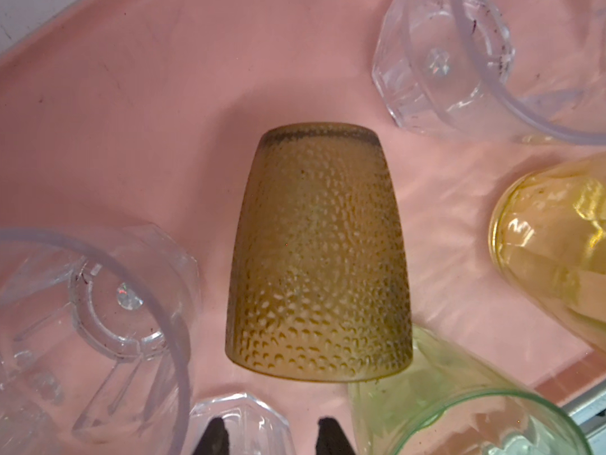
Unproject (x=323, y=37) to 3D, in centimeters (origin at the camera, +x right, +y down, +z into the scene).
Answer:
(0.9, -8.2, 17.7)

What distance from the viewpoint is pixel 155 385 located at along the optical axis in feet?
0.62

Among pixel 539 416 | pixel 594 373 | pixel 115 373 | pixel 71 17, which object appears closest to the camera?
pixel 539 416

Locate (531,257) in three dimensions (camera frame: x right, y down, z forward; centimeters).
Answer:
(9.6, 1.2, 16.8)

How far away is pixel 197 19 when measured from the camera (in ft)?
0.56

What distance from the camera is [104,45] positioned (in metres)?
0.17

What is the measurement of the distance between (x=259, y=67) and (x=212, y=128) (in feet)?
0.11

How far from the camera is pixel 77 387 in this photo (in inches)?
7.18

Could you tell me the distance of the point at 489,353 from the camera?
207 mm

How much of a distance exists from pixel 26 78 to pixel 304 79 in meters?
0.13

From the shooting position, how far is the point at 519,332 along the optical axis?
0.21 metres

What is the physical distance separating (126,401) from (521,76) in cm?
24.6

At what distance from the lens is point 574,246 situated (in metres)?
0.14

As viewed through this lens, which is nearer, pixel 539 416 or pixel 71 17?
pixel 539 416

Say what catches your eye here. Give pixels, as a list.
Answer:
- dimpled brown glass (317,260)

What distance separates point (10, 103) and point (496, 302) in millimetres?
254

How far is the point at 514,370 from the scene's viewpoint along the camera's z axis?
211 millimetres

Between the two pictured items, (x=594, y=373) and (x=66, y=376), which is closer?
(x=66, y=376)
